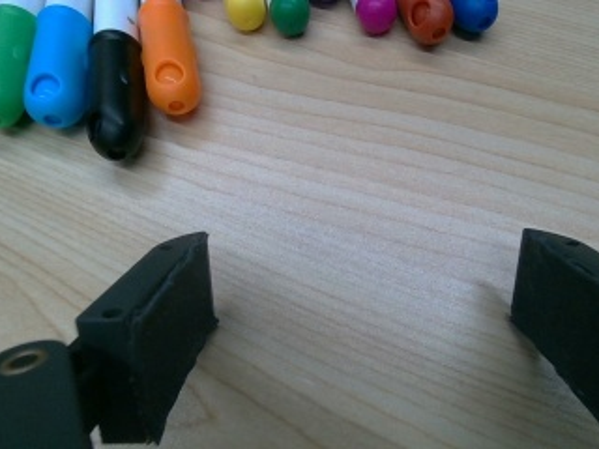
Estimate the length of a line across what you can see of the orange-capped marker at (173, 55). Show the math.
Actual span ≈ 1.6 cm
Edges: (142, 60), (194, 53)
Span in the image = √((194 - 142)² + (60 - 53)²) = 52 px
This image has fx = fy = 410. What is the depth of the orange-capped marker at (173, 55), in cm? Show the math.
Depth = focal length · actual span / span in the image = 410 · 1.6 / 52 = 12.6 cm
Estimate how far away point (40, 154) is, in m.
0.126
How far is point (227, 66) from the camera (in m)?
0.147
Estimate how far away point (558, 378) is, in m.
0.096
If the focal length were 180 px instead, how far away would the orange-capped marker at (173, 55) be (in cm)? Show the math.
Depth = focal length · actual span / span in the image = 180 · 1.6 / 52 = 5.5 cm
